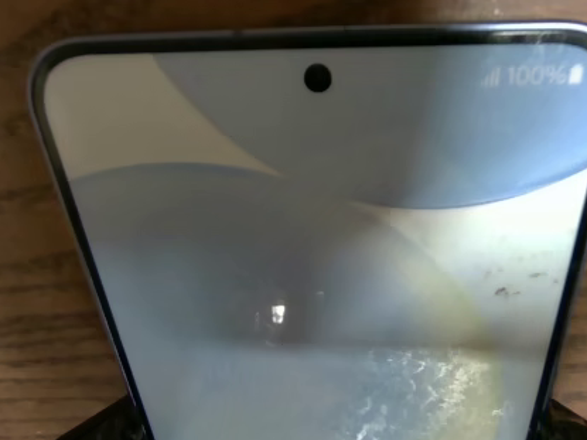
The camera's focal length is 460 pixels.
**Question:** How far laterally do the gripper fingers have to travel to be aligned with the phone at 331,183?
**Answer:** Left: 0.001 meters

